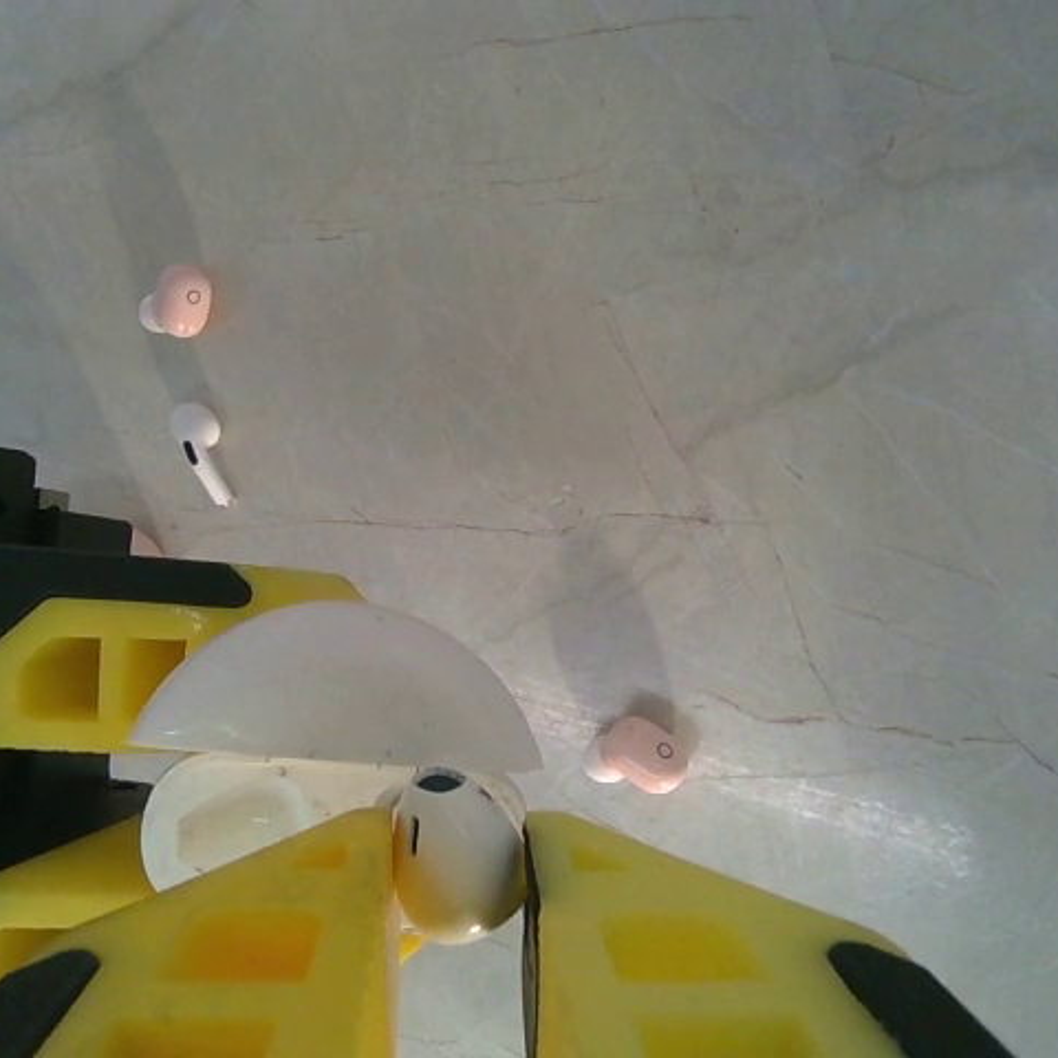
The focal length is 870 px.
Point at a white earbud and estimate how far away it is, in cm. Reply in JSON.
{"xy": [457, 851], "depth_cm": 8.2}
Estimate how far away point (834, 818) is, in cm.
21.3
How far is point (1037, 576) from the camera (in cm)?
18.2
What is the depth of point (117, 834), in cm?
13.2
